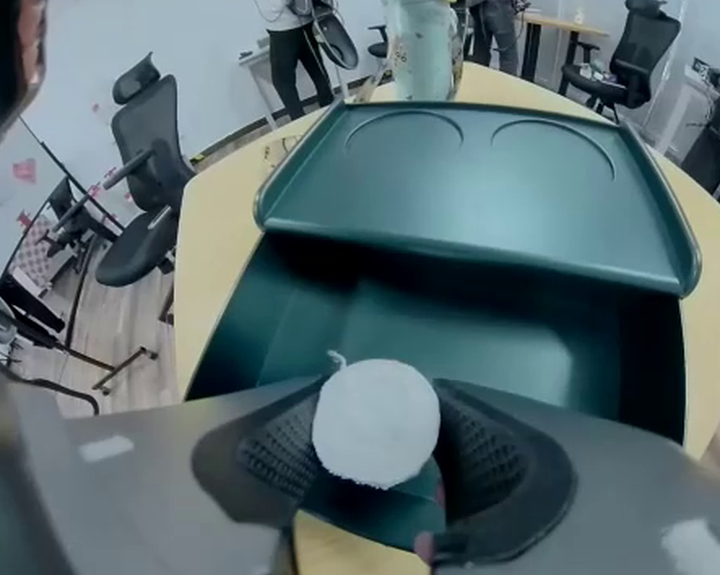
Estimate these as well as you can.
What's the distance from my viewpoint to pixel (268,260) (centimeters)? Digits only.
14.0
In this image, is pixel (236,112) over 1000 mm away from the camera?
yep
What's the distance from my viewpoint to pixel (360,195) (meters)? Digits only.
0.124
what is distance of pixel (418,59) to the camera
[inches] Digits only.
7.0
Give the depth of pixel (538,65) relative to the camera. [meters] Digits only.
1.416
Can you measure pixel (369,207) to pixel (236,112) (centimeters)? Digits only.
265.4
